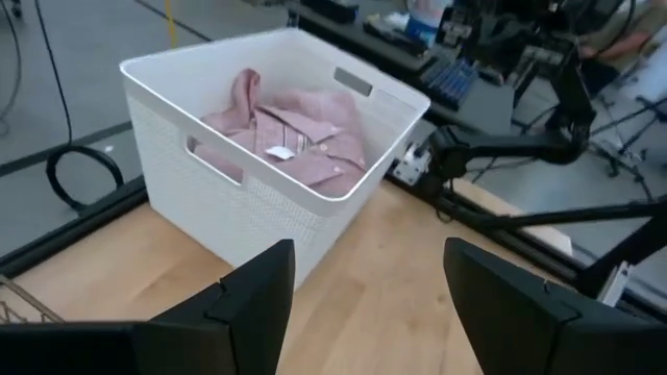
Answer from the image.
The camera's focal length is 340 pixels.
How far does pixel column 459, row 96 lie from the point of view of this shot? approximately 1.05 m
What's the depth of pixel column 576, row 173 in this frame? approximately 3.19 m
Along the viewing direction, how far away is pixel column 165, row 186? approximately 0.44 m
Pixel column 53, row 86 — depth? approximately 1.99 m
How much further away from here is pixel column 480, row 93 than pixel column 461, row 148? approximately 0.56 m
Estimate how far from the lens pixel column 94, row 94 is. approximately 2.04 m
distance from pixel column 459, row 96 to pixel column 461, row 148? approximately 0.47 m
